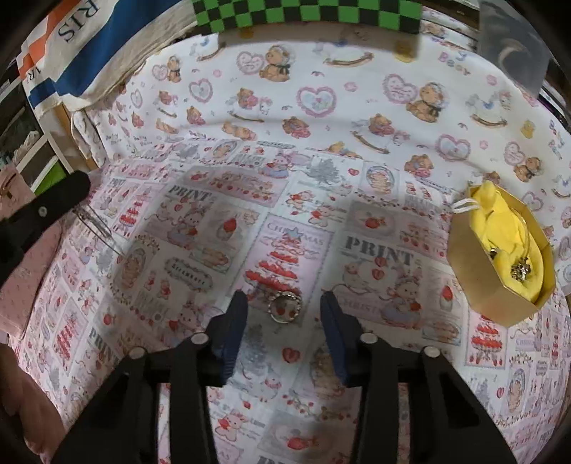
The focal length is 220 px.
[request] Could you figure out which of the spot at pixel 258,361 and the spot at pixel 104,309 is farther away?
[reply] spot at pixel 104,309
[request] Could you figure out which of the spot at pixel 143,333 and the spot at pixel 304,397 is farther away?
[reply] spot at pixel 143,333
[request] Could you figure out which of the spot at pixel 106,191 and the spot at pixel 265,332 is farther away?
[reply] spot at pixel 106,191
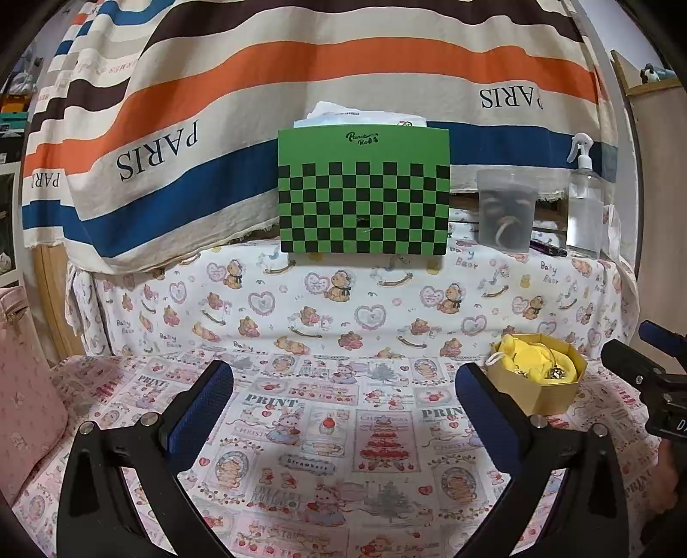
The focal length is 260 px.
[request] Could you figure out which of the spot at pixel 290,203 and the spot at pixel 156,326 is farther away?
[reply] spot at pixel 156,326
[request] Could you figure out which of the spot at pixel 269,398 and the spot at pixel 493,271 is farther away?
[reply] spot at pixel 493,271
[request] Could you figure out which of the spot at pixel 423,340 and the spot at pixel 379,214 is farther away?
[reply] spot at pixel 423,340
